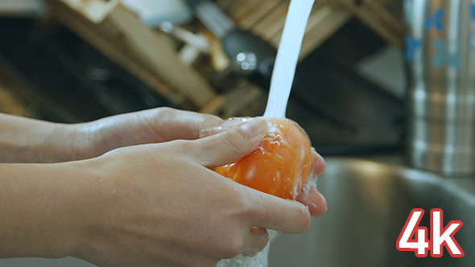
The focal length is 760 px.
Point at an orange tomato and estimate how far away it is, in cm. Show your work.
Position in the image: (275, 162)
Edges: (239, 182), (309, 140)
Size in the image = √((309 - 239)² + (182 - 140)²) = 82 px
True size ≈ 5.4 cm
Distance = focal length · true size / size in the image = 760 · 5.4 / 82 = 50.0 cm
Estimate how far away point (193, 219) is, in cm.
43.9
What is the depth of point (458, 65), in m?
0.639
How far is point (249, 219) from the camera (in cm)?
45.5
